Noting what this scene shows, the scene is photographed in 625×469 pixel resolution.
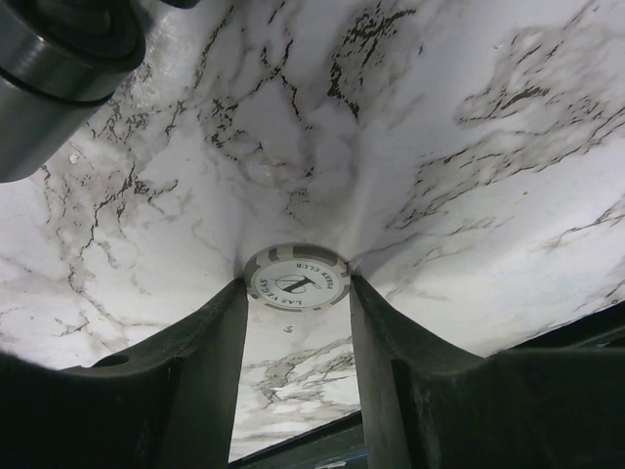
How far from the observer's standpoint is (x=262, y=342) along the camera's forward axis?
190mm

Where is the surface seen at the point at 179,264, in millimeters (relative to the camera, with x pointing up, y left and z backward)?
(-10, 50, -139)

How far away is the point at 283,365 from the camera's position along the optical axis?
213 millimetres

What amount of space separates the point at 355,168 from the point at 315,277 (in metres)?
0.050

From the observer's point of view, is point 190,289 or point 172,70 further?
point 190,289

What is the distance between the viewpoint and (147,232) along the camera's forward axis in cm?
12.6

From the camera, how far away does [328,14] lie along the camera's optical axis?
0.075 metres

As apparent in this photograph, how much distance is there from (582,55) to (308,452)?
1.351ft

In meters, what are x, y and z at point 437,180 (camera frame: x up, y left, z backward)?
(0.016, -0.035, -0.109)

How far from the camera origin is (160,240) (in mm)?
129

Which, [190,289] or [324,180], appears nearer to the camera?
[324,180]

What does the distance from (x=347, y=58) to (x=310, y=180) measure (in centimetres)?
3.6

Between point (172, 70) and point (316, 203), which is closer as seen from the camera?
point (172, 70)

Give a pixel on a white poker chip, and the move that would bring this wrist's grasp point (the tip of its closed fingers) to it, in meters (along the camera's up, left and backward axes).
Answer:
[296, 277], offset (0.005, 0.001, 0.009)

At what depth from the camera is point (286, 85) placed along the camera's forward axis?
87 mm

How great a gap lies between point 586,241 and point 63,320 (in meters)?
0.215

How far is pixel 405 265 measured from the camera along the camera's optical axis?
14.0cm

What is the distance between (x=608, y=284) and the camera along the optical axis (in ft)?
0.495
